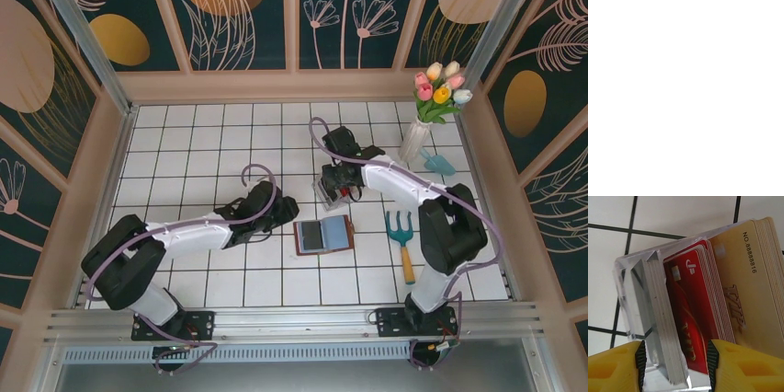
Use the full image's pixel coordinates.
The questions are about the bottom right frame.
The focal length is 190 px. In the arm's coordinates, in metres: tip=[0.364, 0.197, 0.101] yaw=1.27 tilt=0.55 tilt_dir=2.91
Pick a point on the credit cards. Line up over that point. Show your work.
Credit cards: at (689, 307)
Where the gripper would land: (677, 336)
Gap right in the image ≈ 0.008 m
Gap up in the image ≈ 0.018 m
Image right, in the arm's axes = (cos(yaw), sin(yaw)) = (cos(1.27), sin(1.27)) = (0.296, 0.955)
Image up, in the arm's axes = (-sin(yaw), cos(yaw)) = (-0.955, 0.296)
Move = gap right × image right + gap up × image up = 0.008 × (0.296, 0.955) + 0.018 × (-0.955, 0.296) = (-0.015, 0.013) m
Target = tip + move = (0.364, 0.197) + (-0.015, 0.013) = (0.349, 0.210) m
Distance to move = √((-0.015)² + 0.013²) = 0.01985 m
Lined up before the move (within 0.02 m)? 0.01985 < 0.02, so yes
